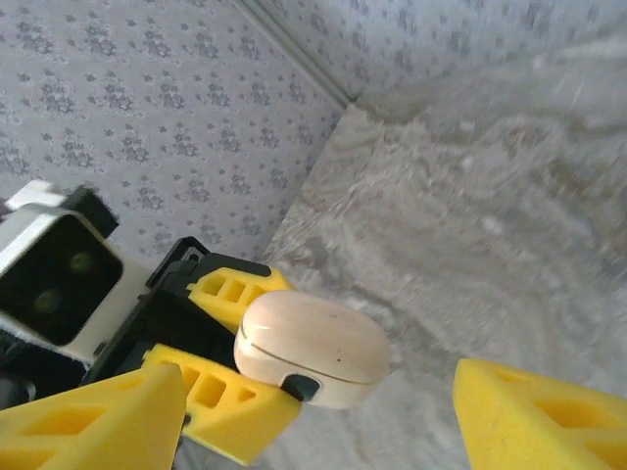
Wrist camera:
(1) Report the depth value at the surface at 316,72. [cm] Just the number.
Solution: 79.7
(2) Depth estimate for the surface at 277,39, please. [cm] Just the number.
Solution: 75.0
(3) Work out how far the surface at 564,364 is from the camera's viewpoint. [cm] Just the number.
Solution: 30.6
